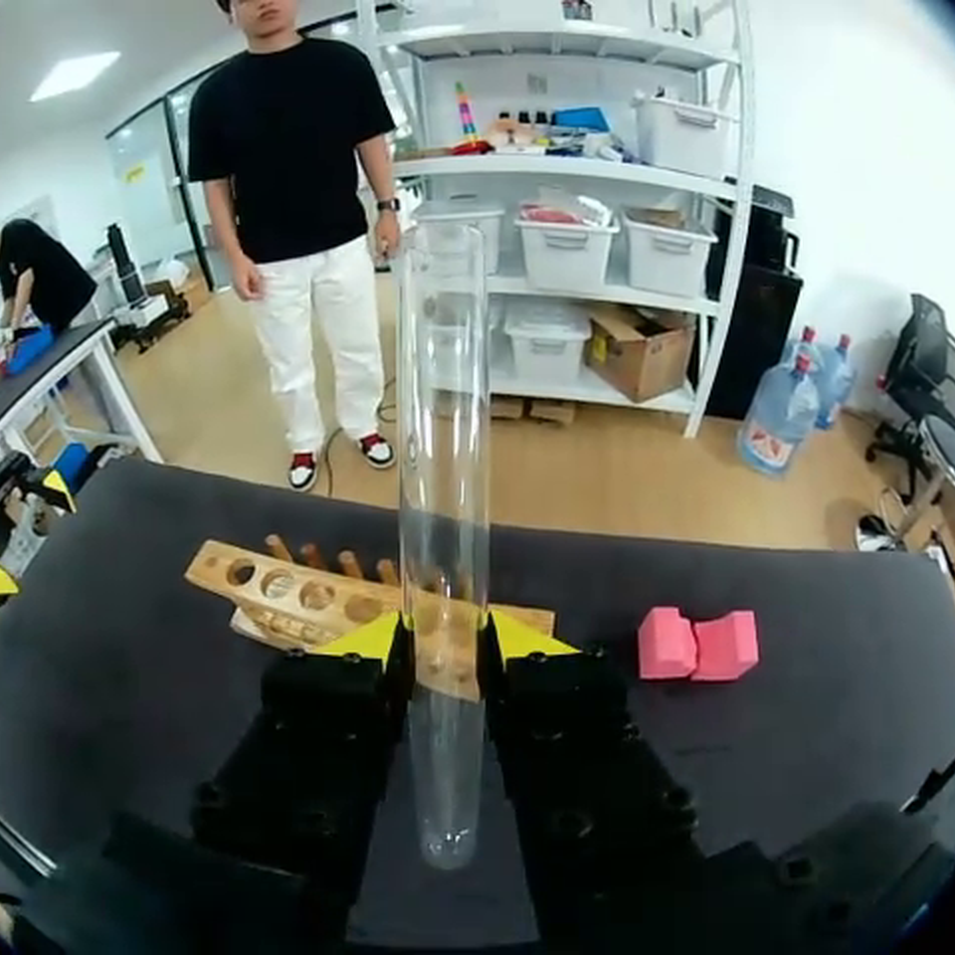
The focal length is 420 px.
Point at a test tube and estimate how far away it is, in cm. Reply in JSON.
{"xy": [440, 269], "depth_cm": 8.8}
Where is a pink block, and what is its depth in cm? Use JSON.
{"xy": [667, 645], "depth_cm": 23.7}
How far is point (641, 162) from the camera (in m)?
0.97
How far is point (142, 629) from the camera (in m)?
0.29
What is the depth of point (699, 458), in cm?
143.1
